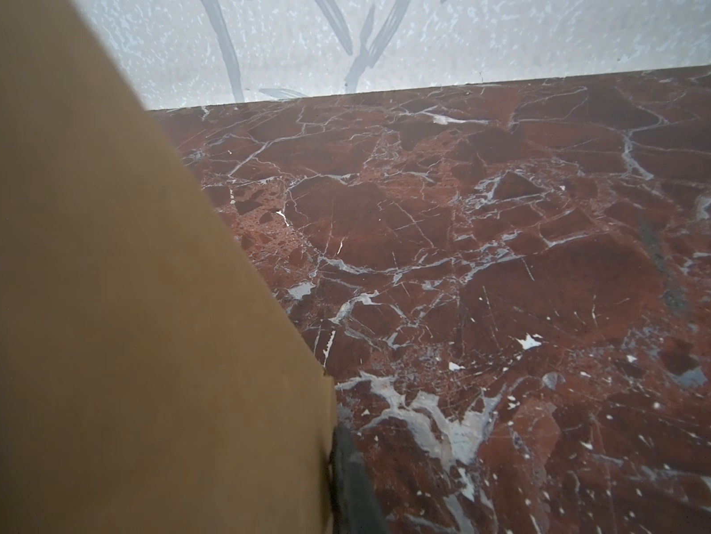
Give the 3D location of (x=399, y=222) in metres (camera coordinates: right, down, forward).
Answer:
(0.037, -0.037, 0.281)

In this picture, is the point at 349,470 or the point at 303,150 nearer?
the point at 349,470

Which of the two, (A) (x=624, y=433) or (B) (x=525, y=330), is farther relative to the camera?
(B) (x=525, y=330)

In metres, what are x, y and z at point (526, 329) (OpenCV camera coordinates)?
(0.108, 0.038, 0.209)

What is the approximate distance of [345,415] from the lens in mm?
176

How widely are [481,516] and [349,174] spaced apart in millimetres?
285

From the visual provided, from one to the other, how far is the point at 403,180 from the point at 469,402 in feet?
0.693

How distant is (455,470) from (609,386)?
0.099 m

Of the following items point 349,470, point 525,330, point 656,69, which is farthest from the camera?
point 656,69

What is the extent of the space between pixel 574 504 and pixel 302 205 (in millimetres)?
273

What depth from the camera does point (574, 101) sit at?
0.404 metres

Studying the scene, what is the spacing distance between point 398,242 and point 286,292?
0.104 m

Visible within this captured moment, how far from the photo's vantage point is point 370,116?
0.421 metres

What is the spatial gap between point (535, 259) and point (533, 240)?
20 mm

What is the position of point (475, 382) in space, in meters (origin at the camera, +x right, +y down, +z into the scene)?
(0.070, 0.064, 0.188)

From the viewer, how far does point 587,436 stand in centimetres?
17.0

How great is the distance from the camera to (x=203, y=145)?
410 millimetres

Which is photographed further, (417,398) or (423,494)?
(417,398)

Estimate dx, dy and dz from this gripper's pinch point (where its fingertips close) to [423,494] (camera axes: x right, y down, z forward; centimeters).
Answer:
(4.4, 5.3, 5.9)

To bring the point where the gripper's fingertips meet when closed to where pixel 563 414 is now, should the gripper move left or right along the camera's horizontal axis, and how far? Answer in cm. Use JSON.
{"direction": "right", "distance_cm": 12.2}

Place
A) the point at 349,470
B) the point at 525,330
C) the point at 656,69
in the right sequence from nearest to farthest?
the point at 349,470 → the point at 525,330 → the point at 656,69

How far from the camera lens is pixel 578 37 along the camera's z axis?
45.4cm

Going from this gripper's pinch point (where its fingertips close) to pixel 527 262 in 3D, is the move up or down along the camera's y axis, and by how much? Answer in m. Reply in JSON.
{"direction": "up", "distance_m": 0.054}

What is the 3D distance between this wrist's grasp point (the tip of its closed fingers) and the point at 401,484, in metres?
0.087

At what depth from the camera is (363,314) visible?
0.722 ft

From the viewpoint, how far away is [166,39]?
47.3cm

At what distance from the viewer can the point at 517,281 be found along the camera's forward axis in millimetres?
234
